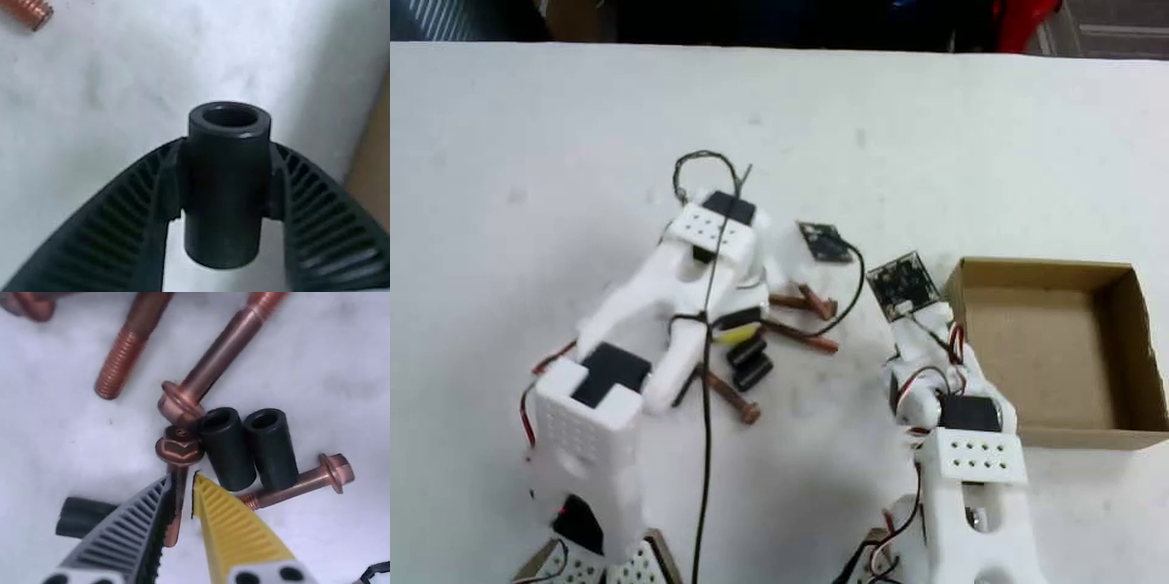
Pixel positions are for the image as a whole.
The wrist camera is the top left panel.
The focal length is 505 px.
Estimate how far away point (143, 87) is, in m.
0.157
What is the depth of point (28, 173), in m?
0.149
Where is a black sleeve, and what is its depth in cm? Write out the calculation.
Position in the image: (227, 178)
Opposite edges: (225, 101), (225, 268)
Apparent span = 268 - 101 = 167 px
Actual span ≈ 4.2 cm
Distance from the camera = focal length × actual span / apparent span = 505 × 4.2 / 167 = 12.7 cm
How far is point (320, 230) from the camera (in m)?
0.098
